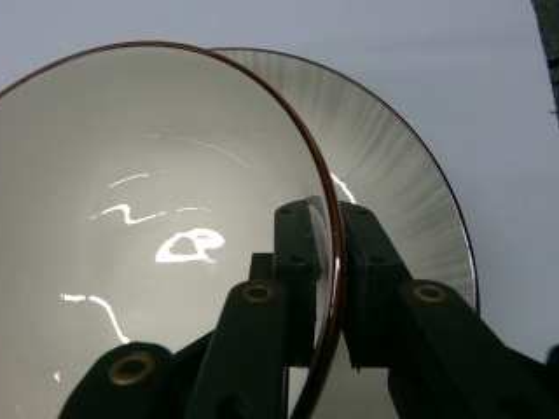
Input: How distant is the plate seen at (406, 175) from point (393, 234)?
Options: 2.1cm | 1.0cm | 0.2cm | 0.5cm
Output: 2.1cm
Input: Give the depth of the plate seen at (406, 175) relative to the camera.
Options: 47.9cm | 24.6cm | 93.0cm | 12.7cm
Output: 12.7cm
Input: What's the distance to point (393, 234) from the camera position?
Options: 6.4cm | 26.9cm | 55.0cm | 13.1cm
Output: 13.1cm
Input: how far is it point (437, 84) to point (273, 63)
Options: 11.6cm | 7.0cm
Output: 7.0cm
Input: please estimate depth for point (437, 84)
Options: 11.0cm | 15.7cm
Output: 15.7cm
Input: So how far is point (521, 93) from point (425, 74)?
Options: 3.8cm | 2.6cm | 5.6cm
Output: 3.8cm
